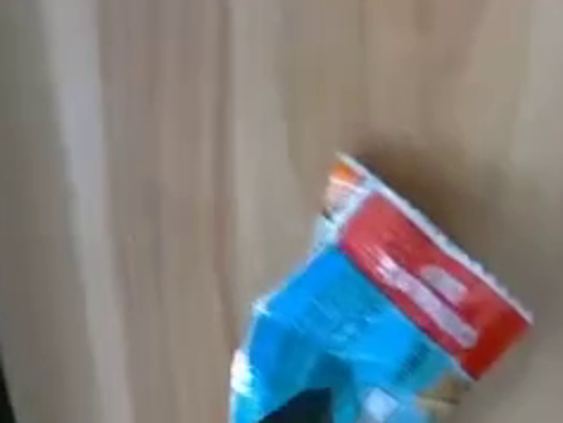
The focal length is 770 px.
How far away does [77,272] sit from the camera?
15.3 centimetres

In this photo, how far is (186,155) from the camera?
13.4 centimetres

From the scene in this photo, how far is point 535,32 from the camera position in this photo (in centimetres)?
10.6

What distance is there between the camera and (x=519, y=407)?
0.135 metres

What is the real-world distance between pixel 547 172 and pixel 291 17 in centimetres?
4.5

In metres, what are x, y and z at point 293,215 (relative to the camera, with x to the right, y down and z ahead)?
(0.002, 0.001, 0.132)

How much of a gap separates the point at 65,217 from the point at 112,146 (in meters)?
0.019

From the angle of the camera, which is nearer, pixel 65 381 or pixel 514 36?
pixel 514 36

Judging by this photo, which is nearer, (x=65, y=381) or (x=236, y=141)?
(x=236, y=141)

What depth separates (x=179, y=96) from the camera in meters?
0.129

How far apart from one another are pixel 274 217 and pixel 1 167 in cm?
5.1

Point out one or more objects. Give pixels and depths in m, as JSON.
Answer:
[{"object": "stray blue-wrapped granola bar", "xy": [364, 341], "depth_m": 0.114}]

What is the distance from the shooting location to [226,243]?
0.139 meters

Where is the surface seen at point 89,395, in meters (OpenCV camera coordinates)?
(-0.040, 0.039, 0.168)

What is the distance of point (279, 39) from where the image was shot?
0.119m

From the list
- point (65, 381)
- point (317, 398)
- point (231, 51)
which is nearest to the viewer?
point (317, 398)

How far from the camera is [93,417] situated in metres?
0.170

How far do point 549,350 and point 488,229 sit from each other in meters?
0.026
